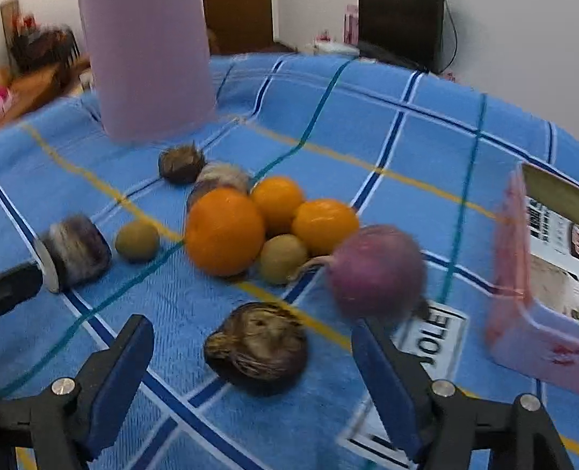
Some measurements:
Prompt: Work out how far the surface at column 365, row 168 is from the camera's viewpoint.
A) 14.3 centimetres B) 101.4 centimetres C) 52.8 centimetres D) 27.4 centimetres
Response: D

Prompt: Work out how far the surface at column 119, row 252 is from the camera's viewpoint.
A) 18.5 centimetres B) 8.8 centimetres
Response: A

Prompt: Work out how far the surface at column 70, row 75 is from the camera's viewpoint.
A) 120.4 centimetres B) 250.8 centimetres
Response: B

